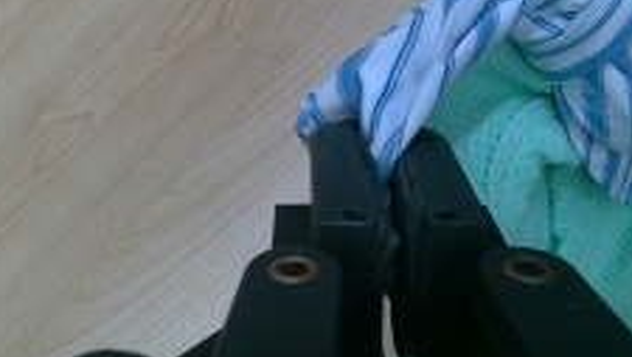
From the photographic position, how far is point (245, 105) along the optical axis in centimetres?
24.2

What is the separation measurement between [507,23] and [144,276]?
17.8 cm

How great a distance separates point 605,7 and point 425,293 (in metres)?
0.054

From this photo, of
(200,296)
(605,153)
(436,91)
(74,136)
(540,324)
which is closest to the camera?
(540,324)

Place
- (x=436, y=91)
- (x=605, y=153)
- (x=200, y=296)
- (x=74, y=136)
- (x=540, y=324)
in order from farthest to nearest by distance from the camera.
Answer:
1. (x=74, y=136)
2. (x=200, y=296)
3. (x=605, y=153)
4. (x=436, y=91)
5. (x=540, y=324)

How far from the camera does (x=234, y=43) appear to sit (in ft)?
0.817

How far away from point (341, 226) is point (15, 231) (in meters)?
0.203

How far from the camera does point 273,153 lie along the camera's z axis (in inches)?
9.30

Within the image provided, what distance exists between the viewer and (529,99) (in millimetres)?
113

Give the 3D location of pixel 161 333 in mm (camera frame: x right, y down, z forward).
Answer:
(-56, 56, 225)

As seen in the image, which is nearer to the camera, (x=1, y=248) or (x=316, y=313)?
(x=316, y=313)

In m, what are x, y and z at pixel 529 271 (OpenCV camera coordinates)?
(0.025, 0.011, 0.072)

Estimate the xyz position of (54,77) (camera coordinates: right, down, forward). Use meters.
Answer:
(-0.111, -0.043, 0.254)

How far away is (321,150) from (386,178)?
1.1cm

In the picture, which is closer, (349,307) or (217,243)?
(349,307)

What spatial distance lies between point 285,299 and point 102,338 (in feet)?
0.595

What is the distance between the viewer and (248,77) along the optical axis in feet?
0.803

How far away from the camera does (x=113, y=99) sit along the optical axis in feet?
0.816

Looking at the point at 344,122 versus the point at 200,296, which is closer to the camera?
the point at 344,122

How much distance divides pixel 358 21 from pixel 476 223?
18.3 centimetres

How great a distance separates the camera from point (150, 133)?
0.799 ft

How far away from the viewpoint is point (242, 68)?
9.68 inches

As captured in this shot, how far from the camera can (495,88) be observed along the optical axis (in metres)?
0.109
